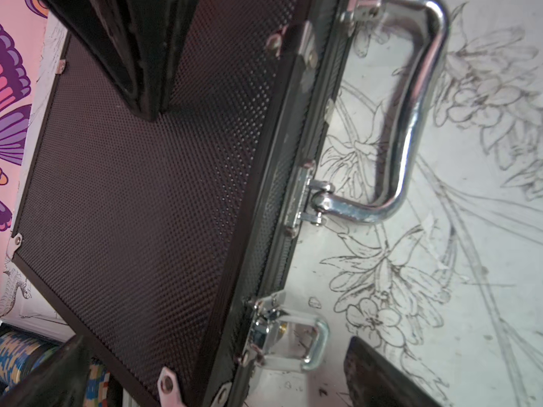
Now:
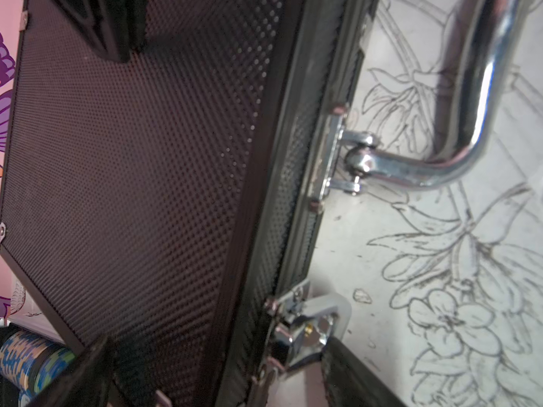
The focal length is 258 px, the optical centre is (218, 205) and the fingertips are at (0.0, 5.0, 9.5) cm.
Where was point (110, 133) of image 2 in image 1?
[135, 166]
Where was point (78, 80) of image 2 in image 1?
[109, 122]
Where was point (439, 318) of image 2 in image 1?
[366, 319]
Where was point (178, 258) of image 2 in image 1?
[188, 264]
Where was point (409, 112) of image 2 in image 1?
[351, 168]
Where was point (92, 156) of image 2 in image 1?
[118, 183]
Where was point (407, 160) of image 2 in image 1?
[353, 203]
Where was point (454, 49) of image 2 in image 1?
[380, 129]
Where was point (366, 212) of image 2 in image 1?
[320, 239]
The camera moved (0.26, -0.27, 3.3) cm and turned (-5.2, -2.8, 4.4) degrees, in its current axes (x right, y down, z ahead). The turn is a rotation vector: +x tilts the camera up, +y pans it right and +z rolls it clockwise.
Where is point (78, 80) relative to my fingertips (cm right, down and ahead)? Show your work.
Same point in image 1: (109, 122)
Lens distortion: small
Corrected for the turn = (109, 122) rotated by (5.2, 2.8, -4.4) degrees = (113, 106)
Shift in x = 113 − 78 = 35 px
Pixels from centre = 113 − 218 = -105 px
Depth = (focal length × move right − pixels from centre × move ahead) ÷ shift = (258 × 0.26 − (-105) × 3.3) ÷ 35 = (67.08 − (-346.5)) ÷ 35 = 413.58 ÷ 35 = 11.8 cm
Right of the camera ≈ -6.4 cm
Down from the camera ≈ -5.3 cm
From the fingertips = (right, down, depth) − fingertips = (-6.4, -5.3, 11.8) − (0.0, 5.0, 9.5) = (-6.4, -10.3, 2.3) cm
Between the fingers? no
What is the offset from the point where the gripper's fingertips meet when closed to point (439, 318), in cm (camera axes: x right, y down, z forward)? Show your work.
Same point in image 1: (366, 319)
Lens distortion: small
Corrected for the turn = (366, 319) rotated by (5.2, 2.8, -4.4) degrees = (385, 283)
Shift in x = 385 − 439 = -54 px
Pixels from centre = 385 − 218 = 167 px
Depth = (focal length × move right − pixels from centre × move ahead) ÷ shift = (258 × 0.26 − 167 × 3.3) ÷ (-54) = (67.08 − 551.1) ÷ (-54) = -484.02 ÷ (-54) = 9.0 cm
Right of the camera ≈ 7.7 cm
Down from the camera ≈ 3.7 cm
From the fingertips = (right, down, depth) − fingertips = (7.7, 3.7, 9.0) − (0.0, 5.0, 9.5) = (7.7, -1.3, -0.5) cm
Between the fingers? no
